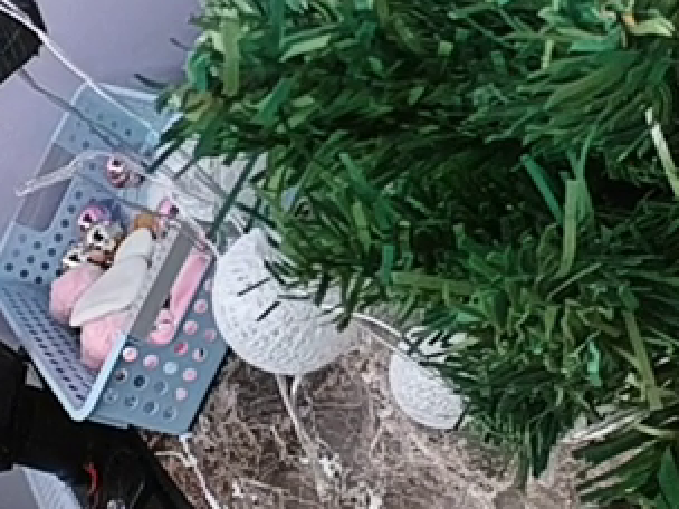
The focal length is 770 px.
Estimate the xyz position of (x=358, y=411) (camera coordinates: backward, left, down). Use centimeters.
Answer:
(-40.5, -1.0, 8.4)

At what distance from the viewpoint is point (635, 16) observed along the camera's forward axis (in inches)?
3.37

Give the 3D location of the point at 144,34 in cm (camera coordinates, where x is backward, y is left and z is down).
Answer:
(-70.6, 19.1, -21.0)

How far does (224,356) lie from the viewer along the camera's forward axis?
0.49 meters

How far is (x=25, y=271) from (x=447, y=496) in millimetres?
471

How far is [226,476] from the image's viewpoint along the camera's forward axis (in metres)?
0.46

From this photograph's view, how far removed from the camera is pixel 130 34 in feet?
2.29

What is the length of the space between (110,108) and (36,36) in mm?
476

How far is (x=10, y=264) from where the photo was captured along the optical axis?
65.6cm

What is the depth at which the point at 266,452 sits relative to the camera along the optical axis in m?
0.44

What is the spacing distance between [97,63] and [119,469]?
38.0cm

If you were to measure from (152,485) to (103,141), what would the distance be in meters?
0.33

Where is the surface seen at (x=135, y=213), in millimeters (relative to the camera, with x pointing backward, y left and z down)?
(-651, 178, -34)

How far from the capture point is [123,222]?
0.66 m

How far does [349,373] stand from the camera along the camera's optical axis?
1.375 feet

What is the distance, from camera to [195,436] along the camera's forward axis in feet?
1.61

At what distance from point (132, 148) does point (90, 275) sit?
13.8 cm
